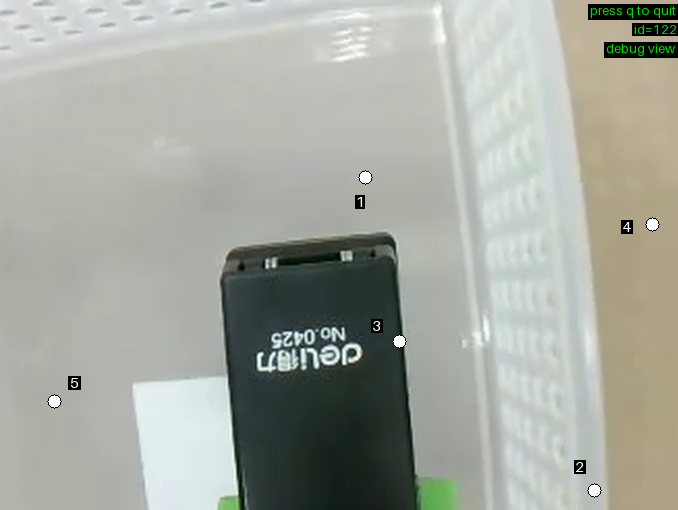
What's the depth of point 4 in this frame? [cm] 23.1 centimeters.
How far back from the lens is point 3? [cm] 11.2 centimeters.
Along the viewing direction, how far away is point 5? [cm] 22.9 centimeters.
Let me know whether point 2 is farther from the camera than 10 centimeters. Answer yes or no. Yes.
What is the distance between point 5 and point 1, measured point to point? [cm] 12.3 centimeters.
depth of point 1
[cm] 23.0 centimeters.
